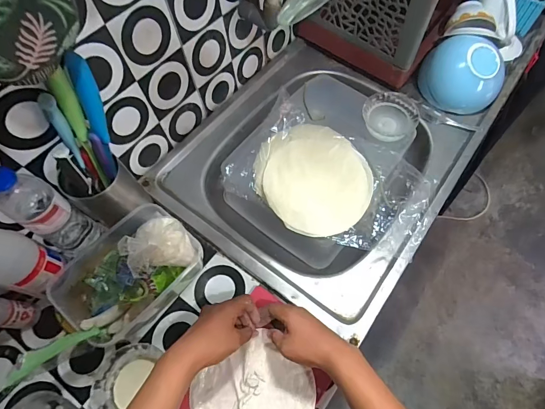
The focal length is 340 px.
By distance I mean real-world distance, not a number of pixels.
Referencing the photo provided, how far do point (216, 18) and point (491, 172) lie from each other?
1.543 metres

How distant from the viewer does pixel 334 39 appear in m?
0.799

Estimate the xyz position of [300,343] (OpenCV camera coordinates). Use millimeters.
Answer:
(38, 184, 451)

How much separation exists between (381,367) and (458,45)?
3.637 ft

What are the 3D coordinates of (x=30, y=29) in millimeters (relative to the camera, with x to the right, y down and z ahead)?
(-202, -147, 309)

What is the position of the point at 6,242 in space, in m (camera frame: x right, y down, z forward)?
(-0.386, 0.056, 0.542)

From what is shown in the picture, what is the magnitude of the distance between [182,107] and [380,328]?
1.101 meters

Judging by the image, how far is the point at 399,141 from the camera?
0.677 metres

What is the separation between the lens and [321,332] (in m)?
0.456

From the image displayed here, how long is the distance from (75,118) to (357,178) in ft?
1.470

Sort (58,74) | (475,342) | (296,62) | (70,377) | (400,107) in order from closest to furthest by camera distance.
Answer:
(58,74), (70,377), (400,107), (296,62), (475,342)

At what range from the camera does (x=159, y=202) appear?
0.673 m

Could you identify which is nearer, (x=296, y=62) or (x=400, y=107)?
(x=400, y=107)

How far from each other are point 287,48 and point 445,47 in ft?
1.213

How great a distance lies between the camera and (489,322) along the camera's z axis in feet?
4.332

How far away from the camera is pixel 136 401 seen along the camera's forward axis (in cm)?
39.3

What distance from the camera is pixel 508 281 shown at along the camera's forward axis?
139.1 centimetres

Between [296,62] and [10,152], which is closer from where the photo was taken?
[10,152]

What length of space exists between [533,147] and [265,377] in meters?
1.943

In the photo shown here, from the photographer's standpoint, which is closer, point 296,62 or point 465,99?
point 465,99

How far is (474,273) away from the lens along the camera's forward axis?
1.395 metres

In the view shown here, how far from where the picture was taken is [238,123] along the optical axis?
0.763 m

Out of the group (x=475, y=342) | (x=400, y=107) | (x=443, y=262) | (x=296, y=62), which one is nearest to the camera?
(x=400, y=107)
